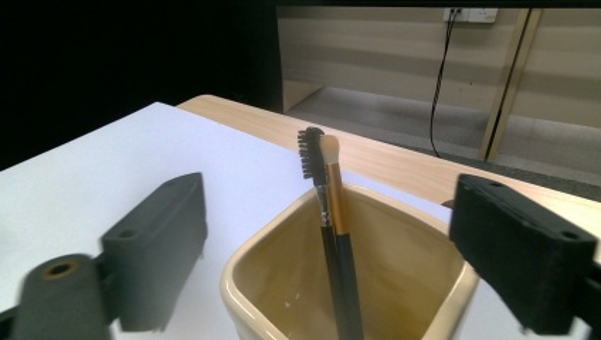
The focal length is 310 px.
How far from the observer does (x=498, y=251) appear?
76mm

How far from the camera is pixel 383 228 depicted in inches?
6.03

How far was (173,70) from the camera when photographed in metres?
0.97

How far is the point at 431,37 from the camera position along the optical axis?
1200 mm

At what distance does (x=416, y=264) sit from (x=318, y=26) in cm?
151.3

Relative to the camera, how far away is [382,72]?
1.40m

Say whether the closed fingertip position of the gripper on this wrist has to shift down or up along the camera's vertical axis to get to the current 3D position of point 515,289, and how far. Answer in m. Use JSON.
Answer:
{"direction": "down", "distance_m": 0.020}

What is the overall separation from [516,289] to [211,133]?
0.43 m

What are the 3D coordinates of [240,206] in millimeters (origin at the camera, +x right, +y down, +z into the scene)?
(-61, 38, 319)

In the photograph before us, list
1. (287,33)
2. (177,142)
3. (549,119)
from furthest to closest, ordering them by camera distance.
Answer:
(287,33) > (549,119) > (177,142)

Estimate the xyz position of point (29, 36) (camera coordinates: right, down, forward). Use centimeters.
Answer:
(-59.4, -29.4, 67.2)

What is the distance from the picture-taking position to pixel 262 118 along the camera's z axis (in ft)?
1.71

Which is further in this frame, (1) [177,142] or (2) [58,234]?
(1) [177,142]

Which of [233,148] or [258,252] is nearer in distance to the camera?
[258,252]

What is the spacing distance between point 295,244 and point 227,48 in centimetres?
109.5

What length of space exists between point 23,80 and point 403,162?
0.83 metres

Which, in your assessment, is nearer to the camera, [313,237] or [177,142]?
[313,237]

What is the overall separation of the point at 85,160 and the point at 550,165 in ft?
5.05

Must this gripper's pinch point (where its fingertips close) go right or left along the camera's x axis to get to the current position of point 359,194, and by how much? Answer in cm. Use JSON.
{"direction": "right", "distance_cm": 2.1}

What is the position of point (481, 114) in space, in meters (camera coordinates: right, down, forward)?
(0.850, -0.261, 1.426)

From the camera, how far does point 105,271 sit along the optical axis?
0.06 m

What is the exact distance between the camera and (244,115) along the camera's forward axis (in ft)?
1.77

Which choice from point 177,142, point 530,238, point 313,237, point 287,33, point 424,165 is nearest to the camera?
point 530,238

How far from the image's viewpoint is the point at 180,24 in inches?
36.95

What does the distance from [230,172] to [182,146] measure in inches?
4.33

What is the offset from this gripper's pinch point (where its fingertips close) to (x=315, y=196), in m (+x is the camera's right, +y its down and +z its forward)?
(-0.001, 0.005, 0.042)

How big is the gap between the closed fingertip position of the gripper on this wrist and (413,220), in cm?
5.2
